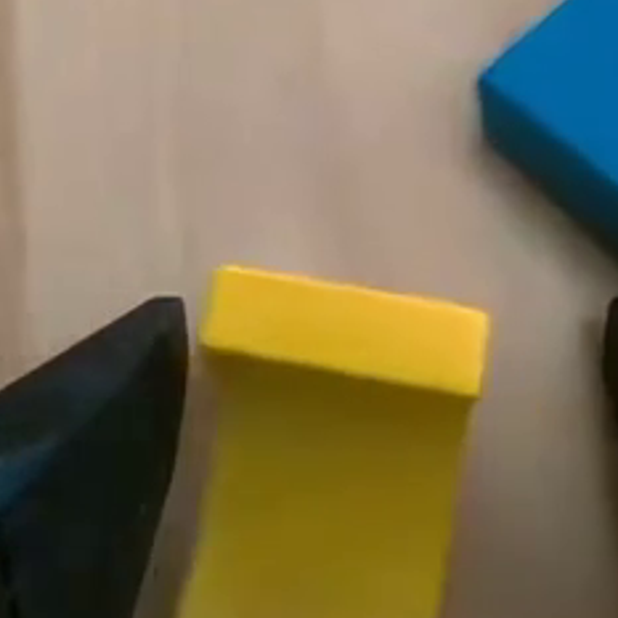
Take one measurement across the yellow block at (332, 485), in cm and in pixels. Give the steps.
Physical size ≈ 2.6 cm
Edges: (214, 471), (451, 501)
Size in pixels = √((451 - 214)² + (501 - 471)²) = 239 px
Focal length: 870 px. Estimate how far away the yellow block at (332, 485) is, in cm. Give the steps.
Depth = focal length · physical size / size in pixels = 870 · 2.6 / 239 = 9.5 cm
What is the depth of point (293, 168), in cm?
12.4
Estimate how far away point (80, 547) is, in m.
0.072
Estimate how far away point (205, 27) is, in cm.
13.2
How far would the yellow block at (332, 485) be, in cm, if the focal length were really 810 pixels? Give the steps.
Depth = focal length · physical size / size in pixels = 810 · 2.6 / 239 = 8.8 cm
